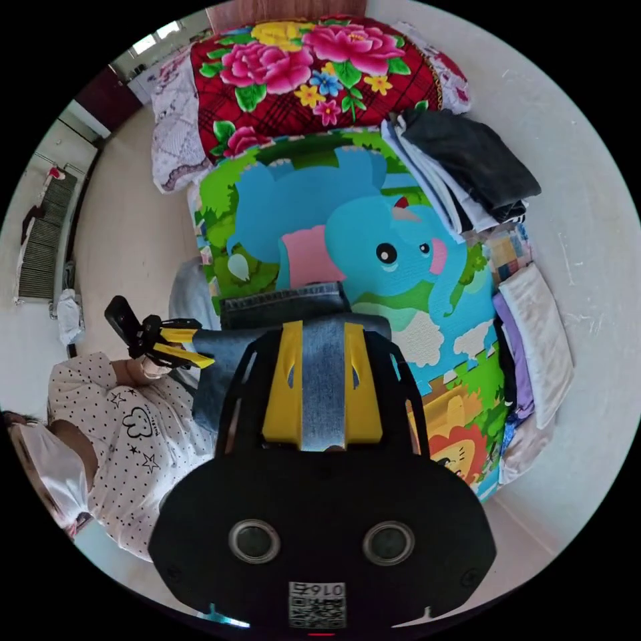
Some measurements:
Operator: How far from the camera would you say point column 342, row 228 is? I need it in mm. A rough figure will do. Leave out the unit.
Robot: 378
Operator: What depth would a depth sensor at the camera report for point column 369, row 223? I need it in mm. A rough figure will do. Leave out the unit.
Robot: 379
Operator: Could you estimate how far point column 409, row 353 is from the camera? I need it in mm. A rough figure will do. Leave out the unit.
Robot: 391
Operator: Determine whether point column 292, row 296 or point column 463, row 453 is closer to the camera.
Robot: point column 292, row 296
